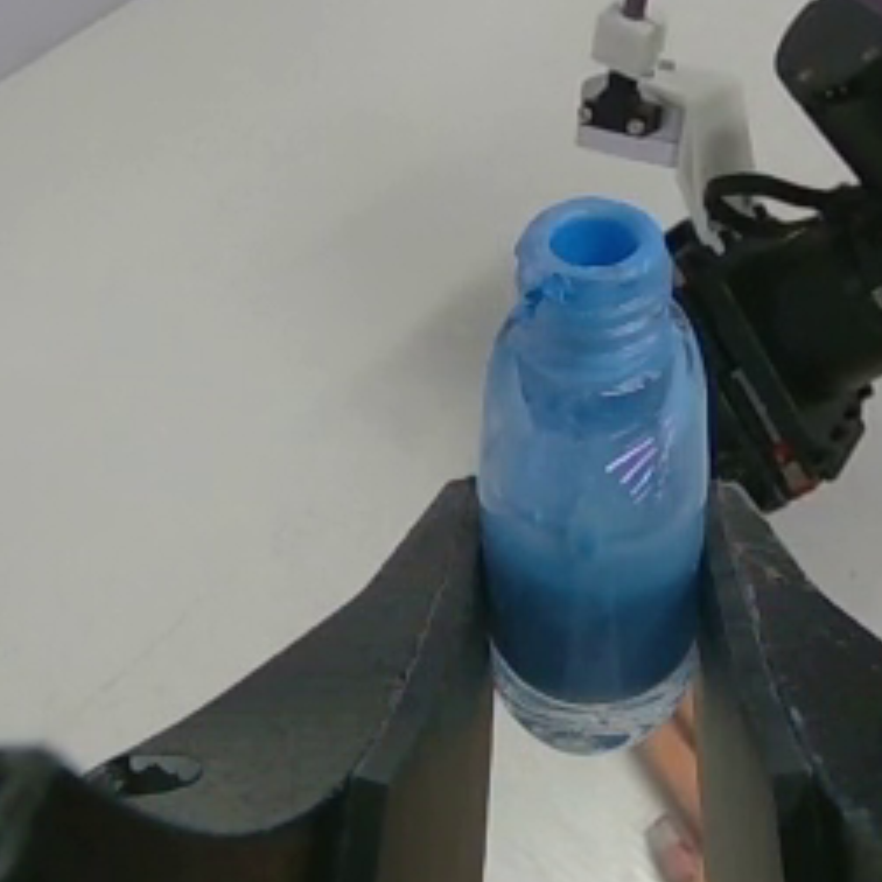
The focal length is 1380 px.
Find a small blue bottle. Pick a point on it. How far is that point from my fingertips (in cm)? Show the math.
Where the fingertips would meet: pixel (599, 512), depth ≈ 14.9 cm
Small blue bottle: pixel (593, 411), depth ≈ 10.7 cm
Ahead = object depth - fingertip depth = 10.7 - 14.9 = -4.2 cm
Right of the fingertips ≈ 0.0 cm
Down from the fingertips ≈ -1.3 cm
Total distance = √(ahead² + right² + down²) = √((-4.2)² + 0.0² + (-1.3)²) = 4.4 cm
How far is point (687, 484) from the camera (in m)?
0.115
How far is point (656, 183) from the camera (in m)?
0.664
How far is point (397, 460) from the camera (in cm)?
57.4
